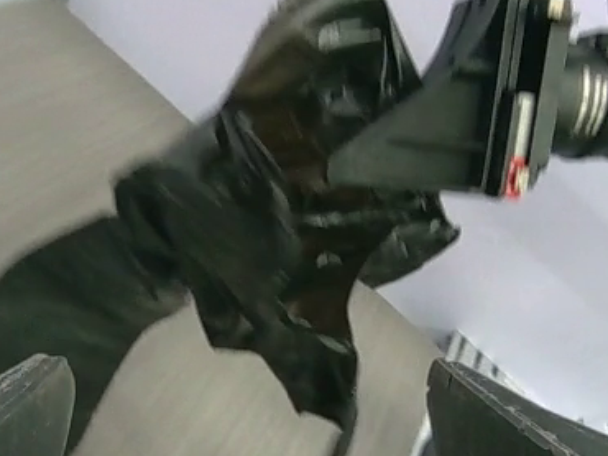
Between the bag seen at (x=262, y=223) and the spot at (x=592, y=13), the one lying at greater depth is the spot at (x=592, y=13).
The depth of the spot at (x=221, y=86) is 86.9 centimeters.
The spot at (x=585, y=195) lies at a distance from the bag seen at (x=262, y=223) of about 55.4 centimeters.
